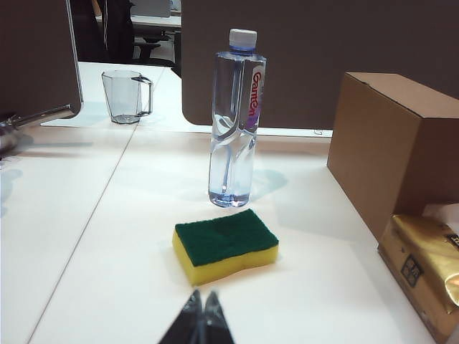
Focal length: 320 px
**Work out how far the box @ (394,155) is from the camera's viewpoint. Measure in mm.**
about 385 mm

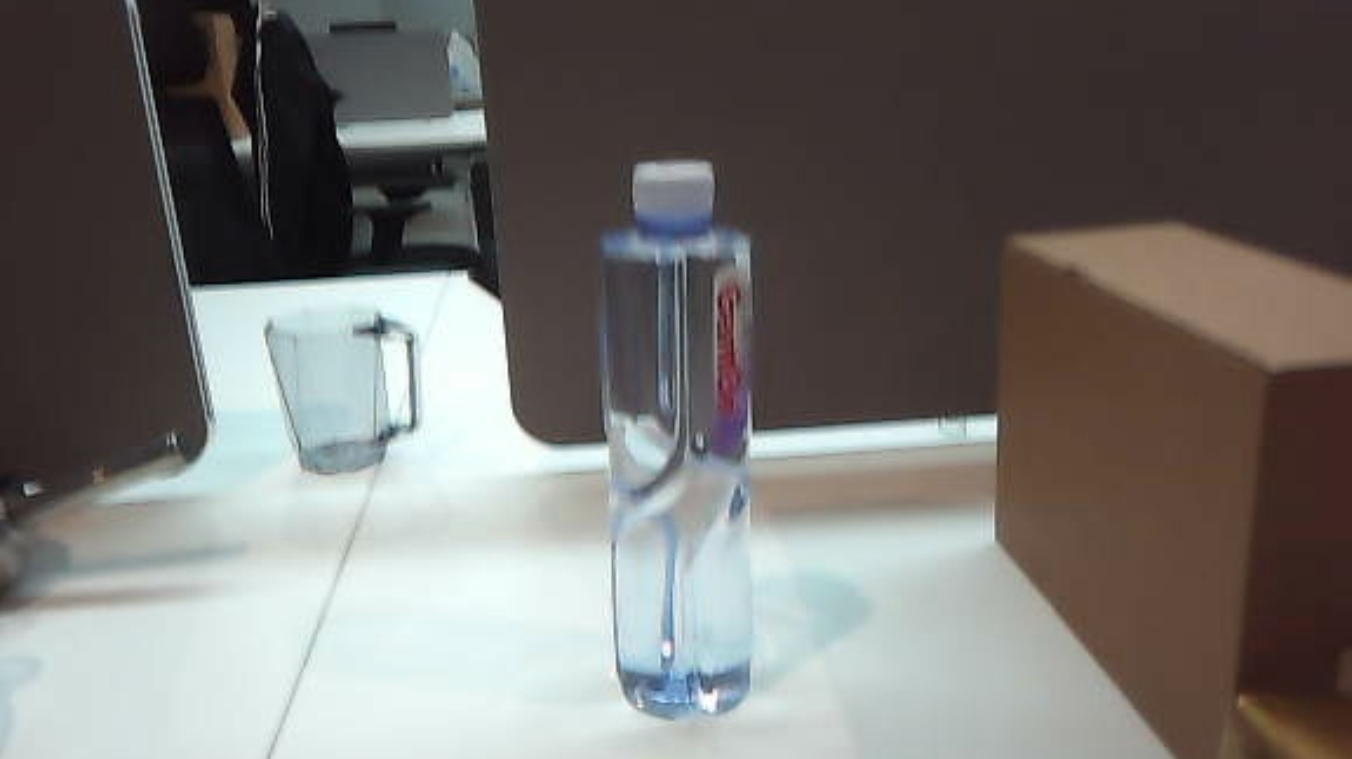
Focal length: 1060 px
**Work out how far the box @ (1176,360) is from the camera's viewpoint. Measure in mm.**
about 403 mm

